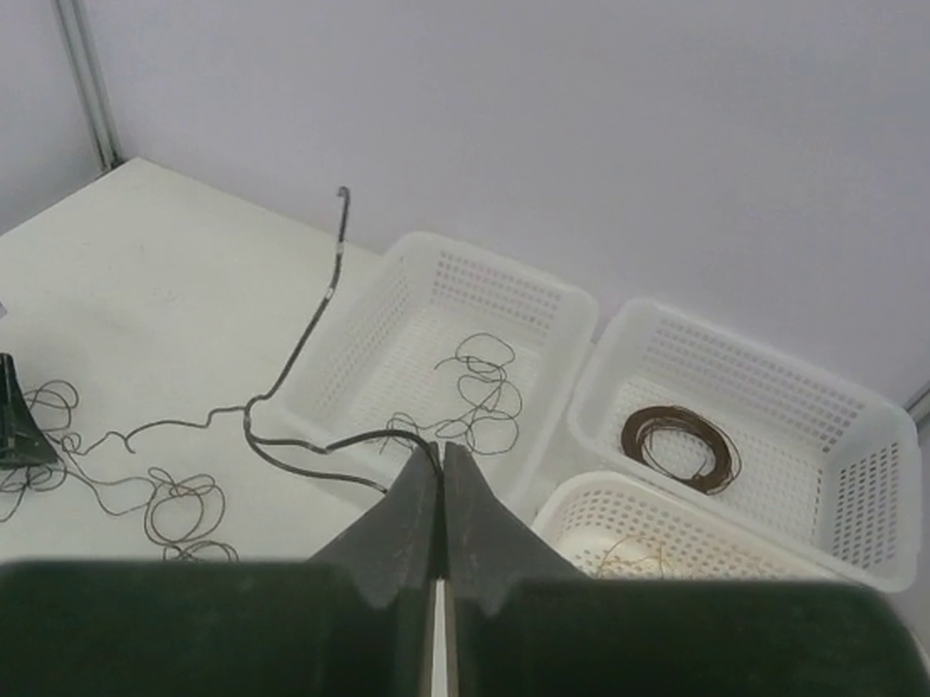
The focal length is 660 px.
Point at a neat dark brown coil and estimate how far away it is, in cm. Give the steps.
Position in the image: (653, 420)
Edge pixels: (628, 418), (737, 473)
Size in the image = sqrt((737 - 628)**2 + (473 - 418)**2) = 122 px
Physical size ~ 13.8 cm
Depth = focal length * physical size / size in the image = 660 * 13.8 / 122 = 74.7 cm
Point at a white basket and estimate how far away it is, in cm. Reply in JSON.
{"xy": [830, 481], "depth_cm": 78.0}
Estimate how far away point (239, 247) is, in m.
0.932
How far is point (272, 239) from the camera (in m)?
0.952
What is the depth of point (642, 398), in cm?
83.1
